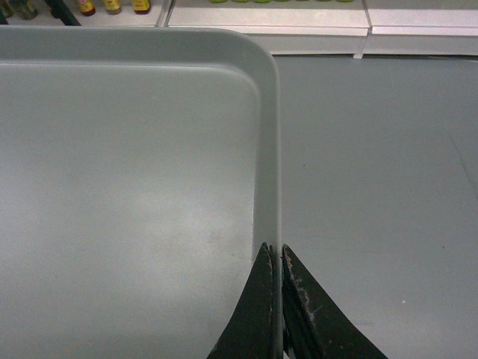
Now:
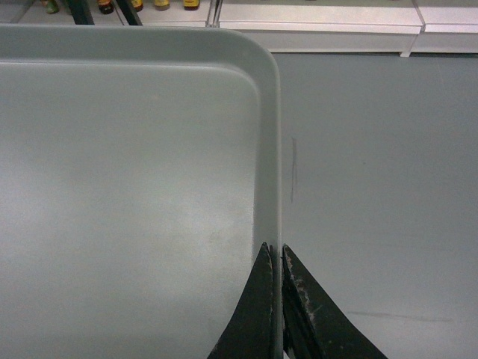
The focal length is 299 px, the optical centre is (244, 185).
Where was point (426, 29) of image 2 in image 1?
[373, 31]
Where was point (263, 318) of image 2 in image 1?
on the gripper
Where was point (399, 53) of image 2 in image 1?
[352, 55]
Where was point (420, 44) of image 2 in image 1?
[370, 46]
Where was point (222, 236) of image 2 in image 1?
moved
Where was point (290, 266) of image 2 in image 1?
on the gripper
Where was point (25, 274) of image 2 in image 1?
out of view
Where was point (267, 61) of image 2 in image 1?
moved
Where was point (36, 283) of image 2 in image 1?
out of view
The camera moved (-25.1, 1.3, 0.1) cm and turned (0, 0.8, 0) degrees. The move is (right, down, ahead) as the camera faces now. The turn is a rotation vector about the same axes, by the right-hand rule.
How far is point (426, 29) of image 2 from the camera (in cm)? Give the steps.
Match in image 1: (373, 31)
Lens distortion: small
Corrected for the turn = (373, 31) rotated by (0, -0.8, 0) degrees = (368, 32)
Parallax in x = 368 − 426 = -58 px
Pixels from centre = 368 − 244 = 124 px
Depth = (focal length × move right − pixels from centre × move ahead) / parallax = (299 × (-25.1) − 124 × 0.1) / (-58) = (-7504.9 − 12.4) / (-58) = -7517.3 / (-58) = 129.6 cm
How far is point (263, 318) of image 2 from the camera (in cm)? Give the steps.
Match in image 1: it moves with the camera, so can't triangulate
Estimated depth ≈ 6.6 cm
